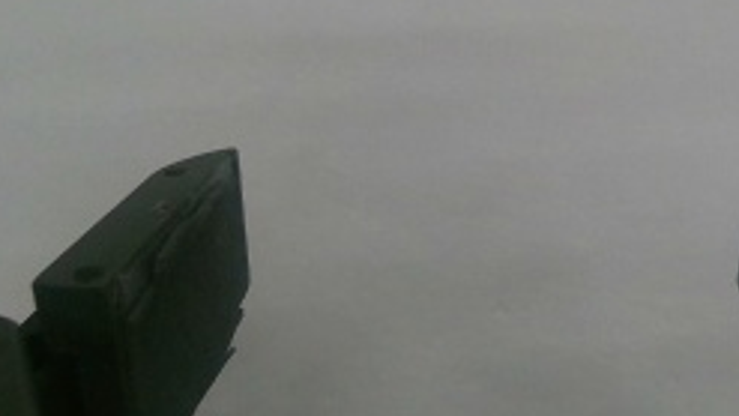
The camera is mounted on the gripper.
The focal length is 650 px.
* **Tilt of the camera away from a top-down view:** 28°
